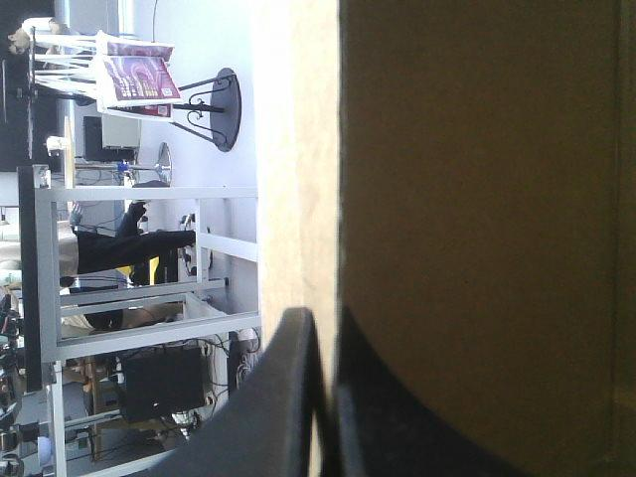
Of the point at column 328, row 424 and the point at column 223, row 91, which sits deeper in the scene?
The point at column 223, row 91

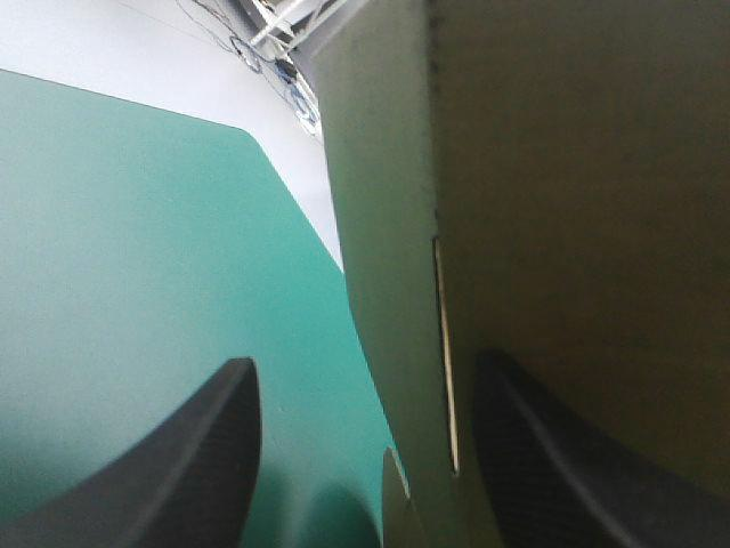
Of the point at column 227, row 497 and the point at column 111, row 502, which sits deeper in the scene?
The point at column 227, row 497

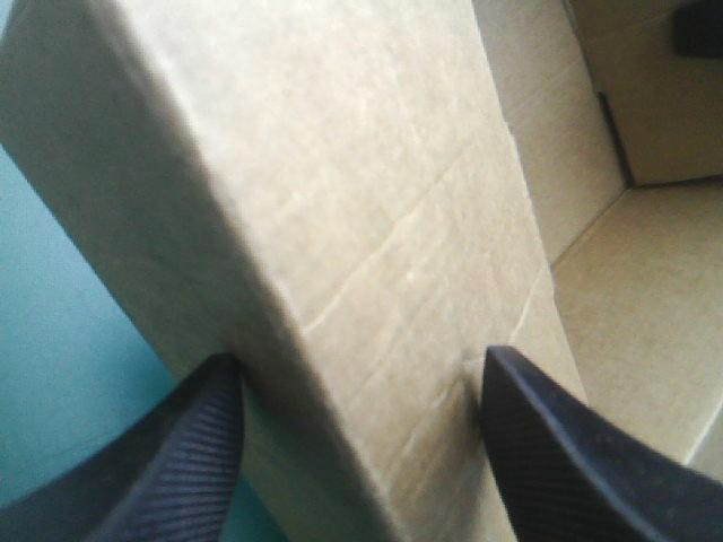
Of the point at column 241, row 208 and the point at column 119, row 429, which sits deeper in the scene?
The point at column 119, row 429

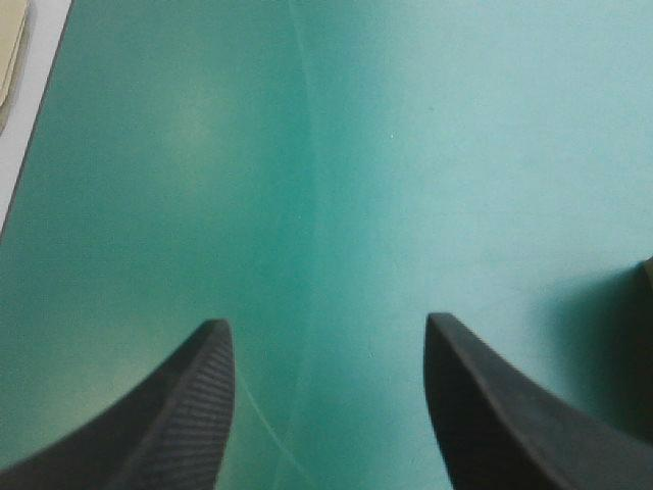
Of the point at column 469, row 359 and the point at column 400, row 236, which sits deeper in the scene?
The point at column 400, row 236

